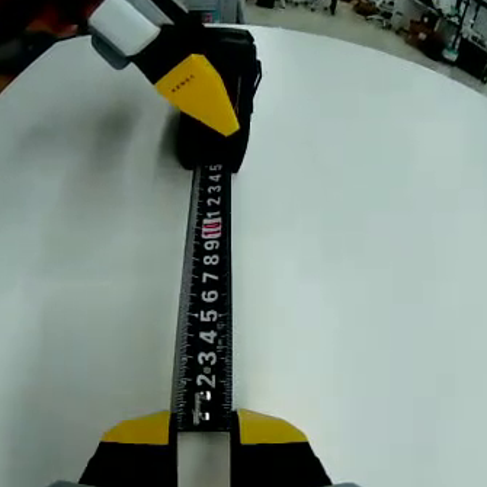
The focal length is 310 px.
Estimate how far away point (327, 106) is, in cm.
25.0
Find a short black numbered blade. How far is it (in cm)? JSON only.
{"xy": [201, 406], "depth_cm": 11.2}
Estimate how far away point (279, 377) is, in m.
0.137
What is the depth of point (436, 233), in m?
0.181
